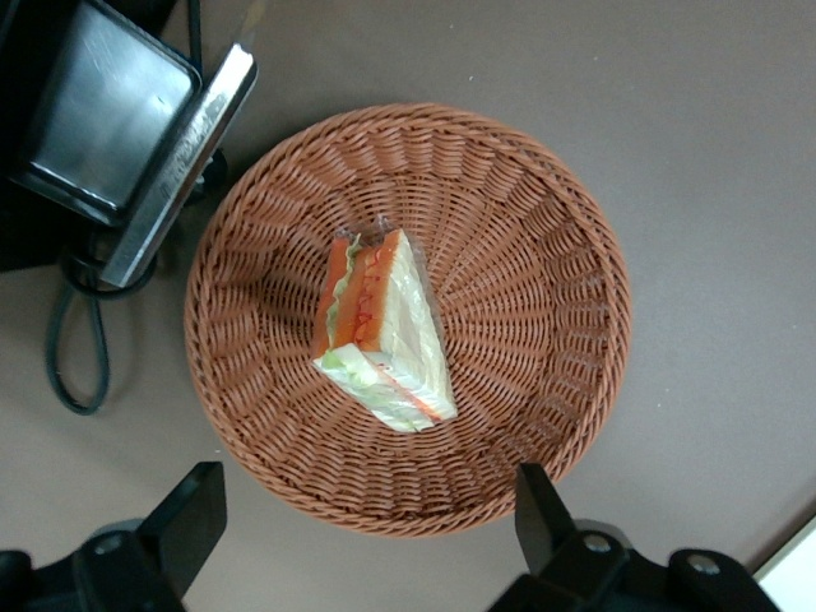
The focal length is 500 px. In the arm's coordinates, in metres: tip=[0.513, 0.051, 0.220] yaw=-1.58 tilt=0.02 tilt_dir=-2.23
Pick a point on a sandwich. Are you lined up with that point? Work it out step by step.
Sandwich: at (383, 332)
Going straight down, the gripper lands at: (383, 377)
Gap right in the image: about 0.001 m
Gap up in the image: about 0.027 m
Image right, in the arm's axes = (cos(yaw), sin(yaw)) = (cos(-1.58), sin(-1.58)) = (-0.009, -1.000)
Image up, in the arm's axes = (-sin(yaw), cos(yaw)) = (1.000, -0.009)
Move = gap right * image right + gap up * image up = 0.001 * (-0.009, -1.000) + 0.027 * (1.000, -0.009) = (0.027, -0.001) m
New position = tip + move = (0.513, 0.051) + (0.027, -0.001) = (0.540, 0.050) m
Distance to move = sqrt(0.027^2 + (-0.001)^2) = 0.027 m
Lined up (within 0.02 m)? 0.027 >= 0.02, so no
